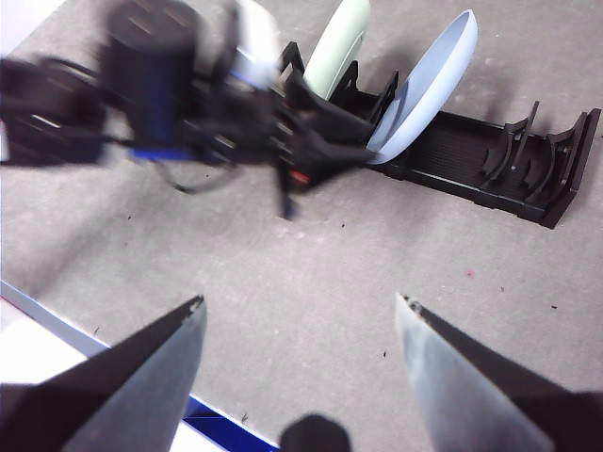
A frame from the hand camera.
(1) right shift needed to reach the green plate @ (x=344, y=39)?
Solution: Yes.
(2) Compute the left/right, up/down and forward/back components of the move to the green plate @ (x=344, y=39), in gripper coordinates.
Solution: Right 1.5 inches, then up 3.6 inches, then forward 14.6 inches.
